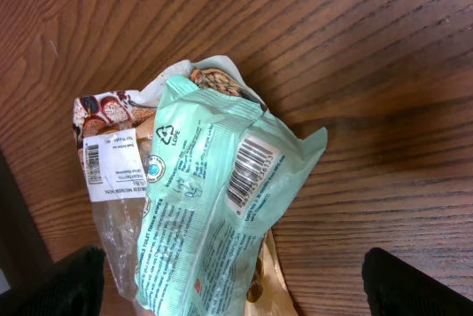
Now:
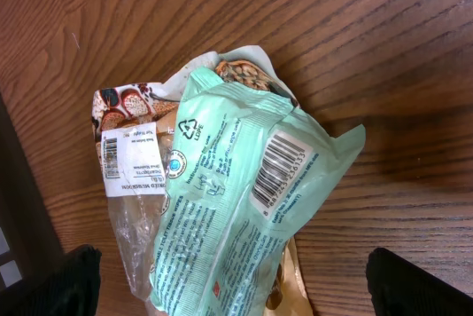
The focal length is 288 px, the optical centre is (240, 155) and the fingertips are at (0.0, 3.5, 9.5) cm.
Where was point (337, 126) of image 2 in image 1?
[305, 128]
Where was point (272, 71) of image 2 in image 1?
[240, 79]
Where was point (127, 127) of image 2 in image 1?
[108, 133]
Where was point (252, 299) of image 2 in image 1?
[231, 293]
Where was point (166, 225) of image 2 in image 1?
[147, 228]
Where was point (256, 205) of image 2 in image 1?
[230, 205]
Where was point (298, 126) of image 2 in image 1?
[266, 130]
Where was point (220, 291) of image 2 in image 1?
[200, 287]
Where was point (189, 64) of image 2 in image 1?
[165, 72]
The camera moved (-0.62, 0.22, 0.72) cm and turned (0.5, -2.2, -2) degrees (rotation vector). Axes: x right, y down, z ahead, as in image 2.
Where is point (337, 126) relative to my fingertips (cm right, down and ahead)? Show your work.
In image 1: (305, 128)
Lens distortion: small, but the point shifts too little to triangulate reliably
Depth ≈ 12.6 cm
Right of the camera = (x − centre x) × depth ÷ focal length = (337 − 240) × 12.6 ÷ 288 = 4.2 cm
Down from the camera = (y − centre y) × depth ÷ focal length = (126 − 155) × 12.6 ÷ 288 = -1.3 cm
From the fingertips = (right, down, depth) − fingertips = (4.2, -1.3, 12.6) − (0.0, 3.5, 9.5) = (4.2, -4.8, 3.1) cm
Would closing now pinch that exact spot? no
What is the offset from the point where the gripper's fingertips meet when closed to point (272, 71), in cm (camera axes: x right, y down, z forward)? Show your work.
In image 1: (240, 79)
Lens distortion: small
With the camera's turn undone = (240, 79) rotated by (-0.5, 2.2, 2) degrees = (254, 82)
Disparity in x = 254 − 272 = -18 px
Pixels from centre = 254 − 240 = 14 px
Depth = (focal length × move right − pixels from centre × move ahead) ÷ disparity = (288 × (-0.62) − 14 × 0.72) ÷ (-18) = (-178.56 − 10.08) ÷ (-18) = -188.64 ÷ (-18) = 10.5 cm
Right of the camera = (x − centre x) × depth ÷ focal length = (272 − 240) × 10.5 ÷ 288 = 1.2 cm
Down from the camera = (y − centre y) × depth ÷ focal length = (71 − 155) × 10.5 ÷ 288 = -3.1 cm
From the fingertips = (right, down, depth) − fingertips = (1.2, -3.1, 10.5) − (0.0, 3.5, 9.5) = (1.2, -6.6, 1.0) cm
Would closing now pinch that exact spot? no
